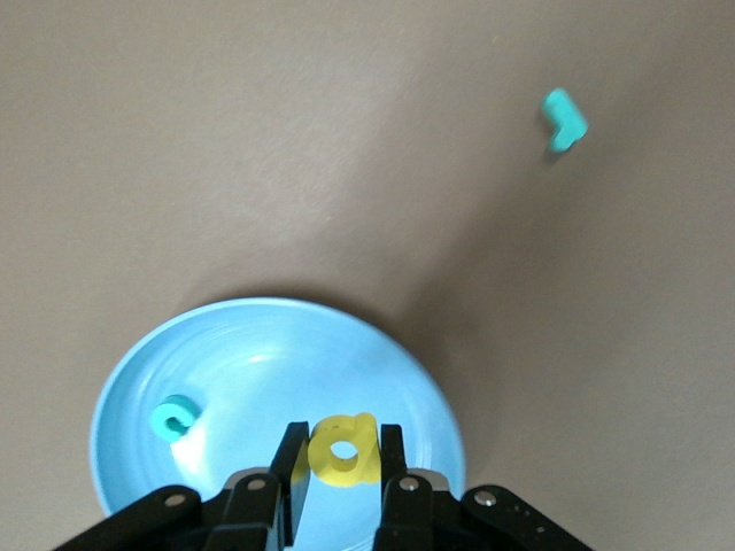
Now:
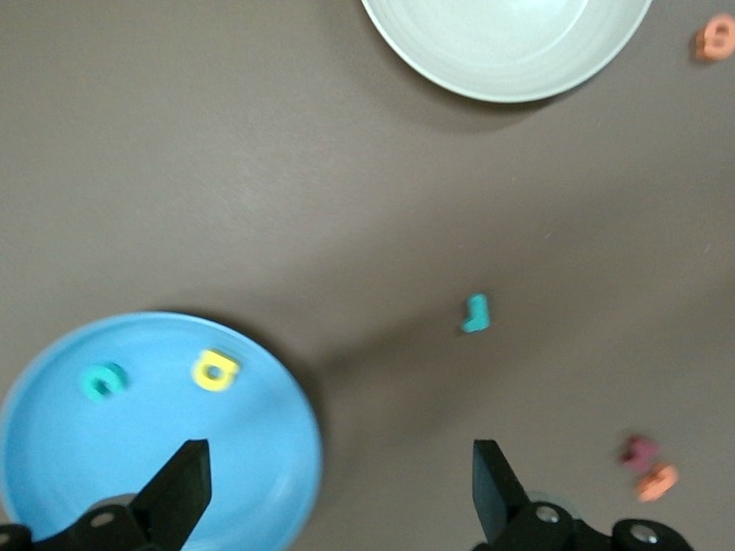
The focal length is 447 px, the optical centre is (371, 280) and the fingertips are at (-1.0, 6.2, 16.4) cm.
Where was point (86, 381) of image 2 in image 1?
[158, 425]
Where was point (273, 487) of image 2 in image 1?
[417, 451]
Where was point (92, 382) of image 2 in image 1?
[164, 424]
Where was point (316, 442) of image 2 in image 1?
[437, 393]
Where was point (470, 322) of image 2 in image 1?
[560, 135]
